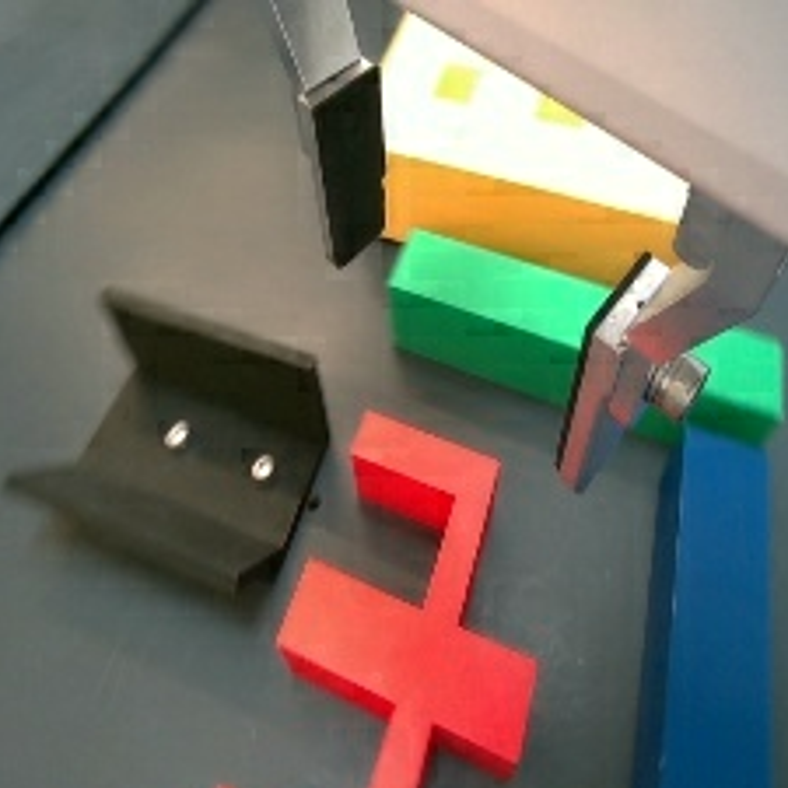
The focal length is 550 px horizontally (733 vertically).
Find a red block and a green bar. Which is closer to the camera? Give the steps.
Red block: pixel (453, 688), depth ≈ 20.9 cm
Green bar: pixel (516, 323), depth ≈ 27.8 cm
Compare the depths: 20.9 < 27.8
Closer: red block
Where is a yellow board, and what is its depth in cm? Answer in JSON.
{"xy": [478, 155], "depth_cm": 31.0}
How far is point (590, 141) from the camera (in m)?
0.318
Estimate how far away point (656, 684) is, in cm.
21.5
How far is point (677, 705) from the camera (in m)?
0.199
